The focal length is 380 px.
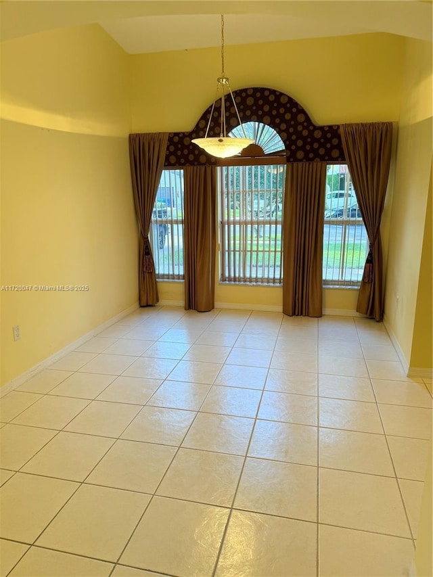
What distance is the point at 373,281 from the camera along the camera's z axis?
475cm

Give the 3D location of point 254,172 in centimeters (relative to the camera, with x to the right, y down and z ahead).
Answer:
(50, -152, 500)

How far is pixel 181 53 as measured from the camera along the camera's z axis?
15.9 ft

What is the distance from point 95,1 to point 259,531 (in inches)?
96.2

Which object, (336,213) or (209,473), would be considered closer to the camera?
(209,473)

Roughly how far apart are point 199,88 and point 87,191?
2.05 metres

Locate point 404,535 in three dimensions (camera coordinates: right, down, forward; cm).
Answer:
(86, 113, 175)

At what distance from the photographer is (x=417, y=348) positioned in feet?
10.8

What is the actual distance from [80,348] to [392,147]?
13.8 ft

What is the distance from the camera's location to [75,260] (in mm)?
3965

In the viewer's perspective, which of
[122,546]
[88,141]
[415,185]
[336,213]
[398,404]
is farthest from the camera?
[336,213]

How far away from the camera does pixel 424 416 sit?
2715 mm

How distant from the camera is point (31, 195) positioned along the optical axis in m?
3.29

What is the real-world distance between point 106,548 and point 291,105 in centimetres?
468

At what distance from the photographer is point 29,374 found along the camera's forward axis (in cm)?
334

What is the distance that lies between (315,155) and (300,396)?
9.90ft

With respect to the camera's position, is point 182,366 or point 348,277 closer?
point 182,366

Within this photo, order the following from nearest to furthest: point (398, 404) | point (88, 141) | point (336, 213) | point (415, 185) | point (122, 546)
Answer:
point (122, 546)
point (398, 404)
point (415, 185)
point (88, 141)
point (336, 213)

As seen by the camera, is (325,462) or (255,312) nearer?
(325,462)

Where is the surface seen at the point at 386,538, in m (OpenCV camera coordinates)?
(0.77, 1.13, 1.73)

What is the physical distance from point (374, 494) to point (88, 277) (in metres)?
3.37

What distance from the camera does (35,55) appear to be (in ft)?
10.7

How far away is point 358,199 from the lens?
4.59 metres
